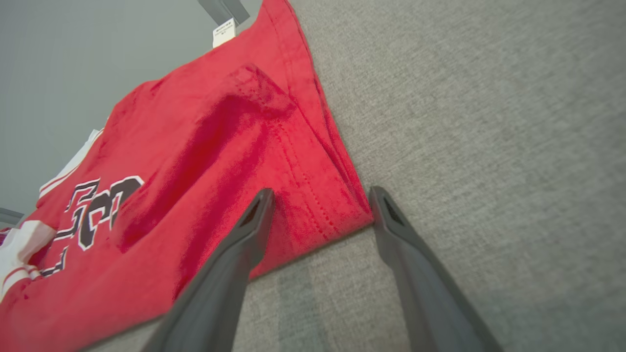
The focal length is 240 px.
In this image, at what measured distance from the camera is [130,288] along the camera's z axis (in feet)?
0.388

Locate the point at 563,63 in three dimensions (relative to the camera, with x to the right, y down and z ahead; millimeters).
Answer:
(94, -42, 86)

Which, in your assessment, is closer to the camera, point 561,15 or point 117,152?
point 561,15

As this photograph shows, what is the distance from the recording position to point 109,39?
473mm

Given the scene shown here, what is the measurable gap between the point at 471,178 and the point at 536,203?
0.019 meters

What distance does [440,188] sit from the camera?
8.7cm

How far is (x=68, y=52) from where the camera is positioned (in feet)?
1.511

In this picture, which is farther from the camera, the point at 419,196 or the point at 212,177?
the point at 212,177

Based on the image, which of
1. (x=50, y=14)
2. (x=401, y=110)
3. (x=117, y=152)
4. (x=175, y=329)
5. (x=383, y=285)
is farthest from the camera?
(x=50, y=14)

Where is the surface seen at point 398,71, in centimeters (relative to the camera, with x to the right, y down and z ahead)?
(4.2, -5.1, 11.8)

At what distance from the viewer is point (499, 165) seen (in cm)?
8.2

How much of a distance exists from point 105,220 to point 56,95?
0.587m

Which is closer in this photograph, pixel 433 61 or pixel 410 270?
pixel 410 270

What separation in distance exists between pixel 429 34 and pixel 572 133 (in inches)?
2.99

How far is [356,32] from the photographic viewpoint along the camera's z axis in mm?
146

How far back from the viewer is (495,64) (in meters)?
0.097

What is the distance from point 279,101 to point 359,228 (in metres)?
0.077

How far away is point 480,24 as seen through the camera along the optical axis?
4.28 inches

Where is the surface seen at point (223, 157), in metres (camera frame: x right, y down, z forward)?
(-0.048, -0.009, 0.129)

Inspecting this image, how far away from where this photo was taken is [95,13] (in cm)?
43.3

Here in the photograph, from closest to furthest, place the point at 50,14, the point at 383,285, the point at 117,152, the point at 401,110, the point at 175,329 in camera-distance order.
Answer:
the point at 175,329 < the point at 383,285 < the point at 401,110 < the point at 117,152 < the point at 50,14

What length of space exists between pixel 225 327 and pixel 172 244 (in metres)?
0.070
